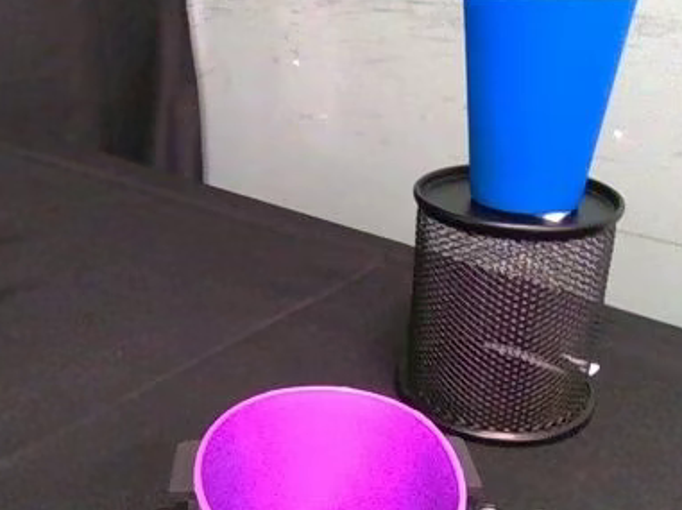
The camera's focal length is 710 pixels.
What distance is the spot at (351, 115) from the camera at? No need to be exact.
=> approximately 88 cm
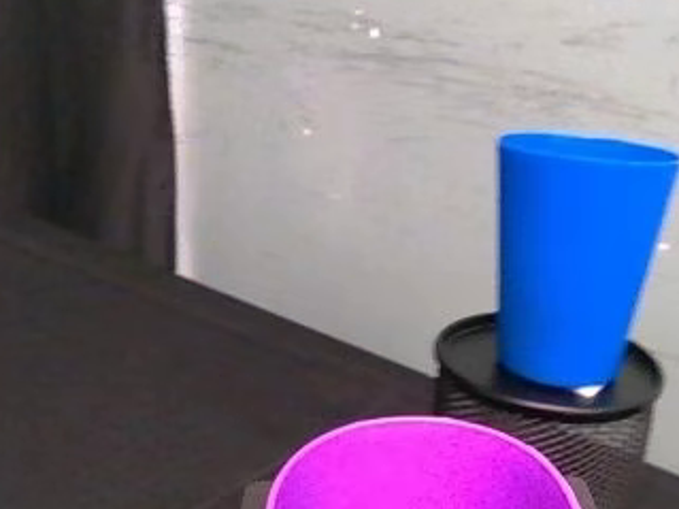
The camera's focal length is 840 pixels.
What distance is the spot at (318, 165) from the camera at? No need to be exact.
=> approximately 94 cm
